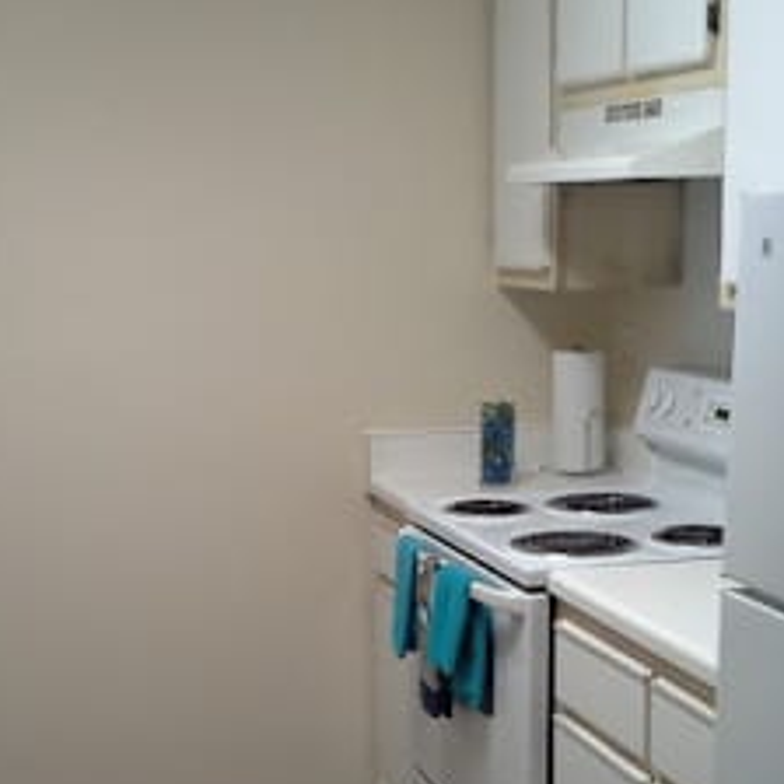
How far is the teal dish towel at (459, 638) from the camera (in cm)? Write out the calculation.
Edge pixels: (461, 565), (457, 706)
True size ~ 27.8 cm
Apparent size = sqrt((461 - 457)**2 + (706 - 565)**2) = 141 px
Focal length ~ 1600 px
Distance = focal length * true size / apparent size = 1600 * 27.8 / 141 = 315.5 cm
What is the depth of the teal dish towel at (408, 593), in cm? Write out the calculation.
Edge pixels: (408, 530), (403, 657)
True size ~ 27.5 cm
Apparent size = sqrt((408 - 403)**2 + (657 - 530)**2) = 127 px
Distance = focal length * true size / apparent size = 1600 * 27.5 / 127 = 346.5 cm
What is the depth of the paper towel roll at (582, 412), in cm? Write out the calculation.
Edge pixels: (578, 350), (578, 474)
True size ~ 30.1 cm
Apparent size = 474 - 350 = 124 px
Distance = focal length * true size / apparent size = 1600 * 30.1 / 124 = 388.4 cm
